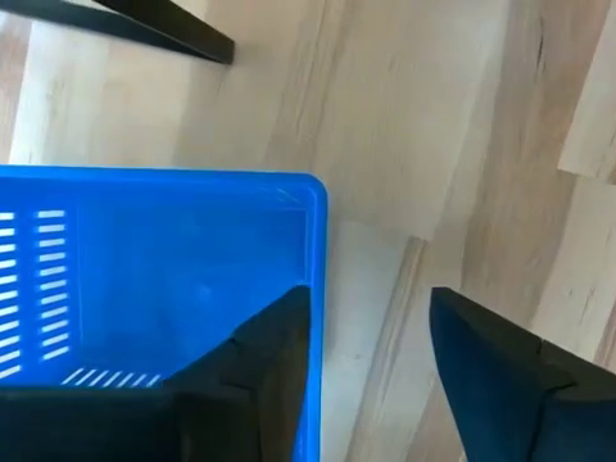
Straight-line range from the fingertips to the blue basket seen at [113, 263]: 16 cm.
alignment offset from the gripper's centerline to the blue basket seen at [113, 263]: 13 cm to the left, then 3 cm down.
